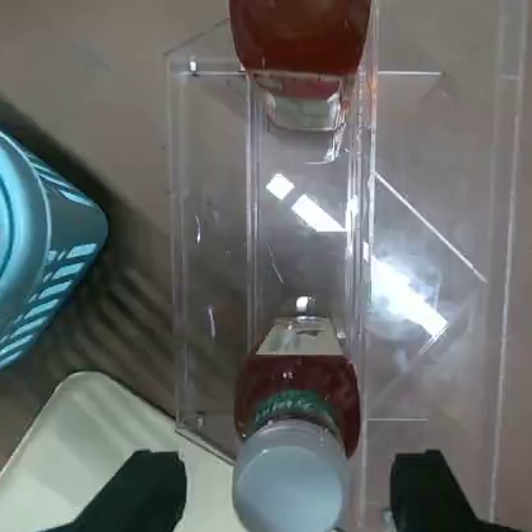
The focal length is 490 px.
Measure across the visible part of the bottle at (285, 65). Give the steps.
Actual size ≈ 5.2 cm
Edges: (245, 65), (357, 65)
Size in pixels = 357 - 245 = 112 px
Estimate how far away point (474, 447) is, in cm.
45.5
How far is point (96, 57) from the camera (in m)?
0.408
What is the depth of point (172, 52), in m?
0.407
